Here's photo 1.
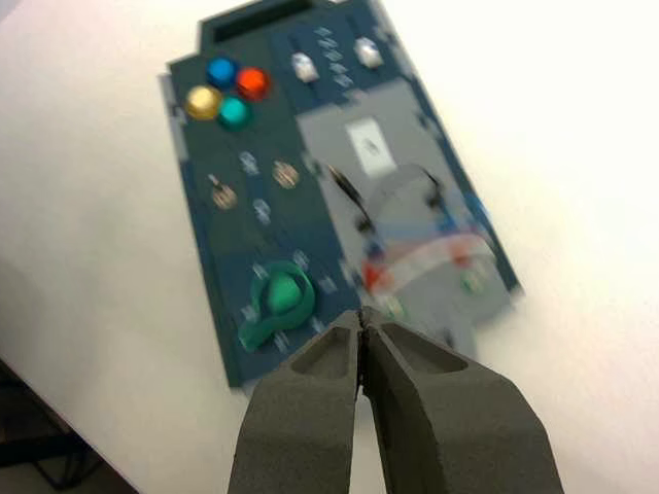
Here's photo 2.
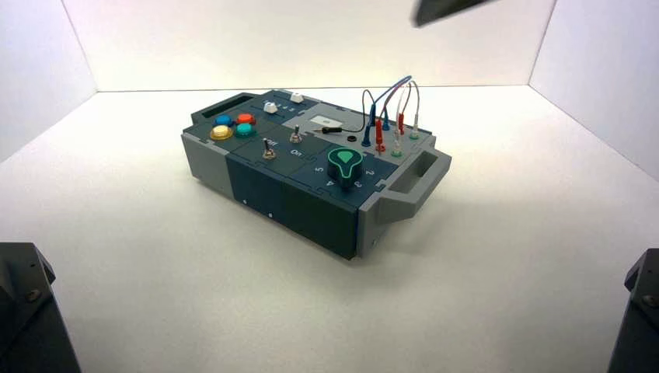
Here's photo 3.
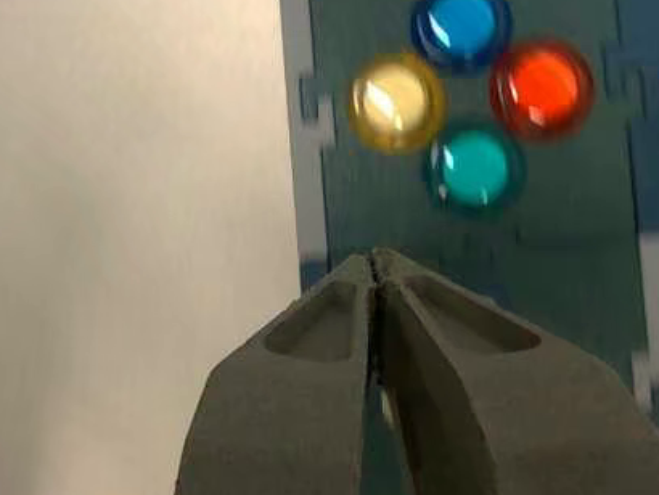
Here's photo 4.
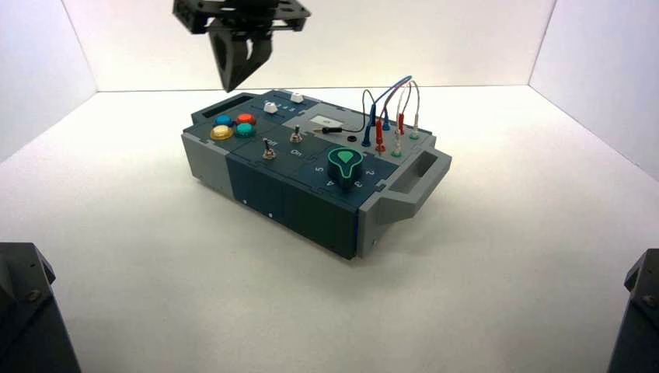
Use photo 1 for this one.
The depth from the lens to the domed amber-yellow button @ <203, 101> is 39 centimeters.
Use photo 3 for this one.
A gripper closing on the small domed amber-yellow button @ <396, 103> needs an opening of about 3 centimeters.
